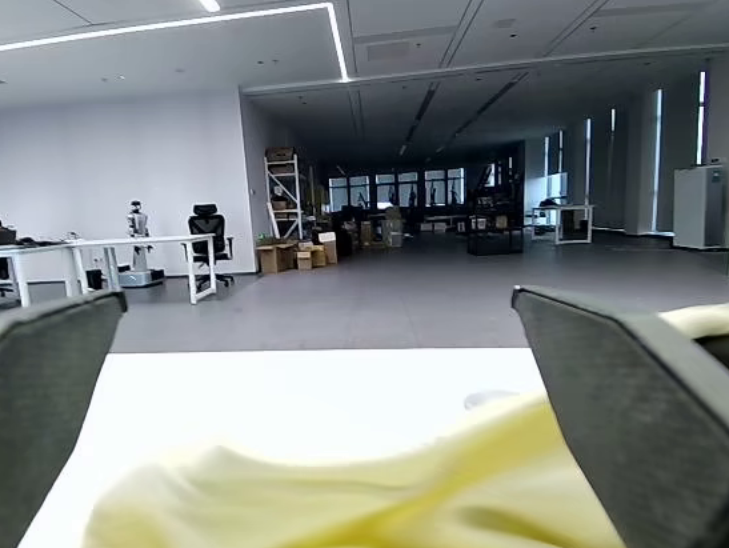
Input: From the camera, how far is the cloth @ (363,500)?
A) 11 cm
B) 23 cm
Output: B)
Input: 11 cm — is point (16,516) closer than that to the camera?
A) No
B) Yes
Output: B)
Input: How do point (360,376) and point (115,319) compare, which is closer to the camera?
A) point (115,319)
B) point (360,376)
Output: A)
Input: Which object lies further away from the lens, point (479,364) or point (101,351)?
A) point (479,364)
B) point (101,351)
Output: A)
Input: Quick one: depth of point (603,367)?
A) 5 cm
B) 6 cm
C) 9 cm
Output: B)
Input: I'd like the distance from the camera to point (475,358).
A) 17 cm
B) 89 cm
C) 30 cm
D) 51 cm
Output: D)
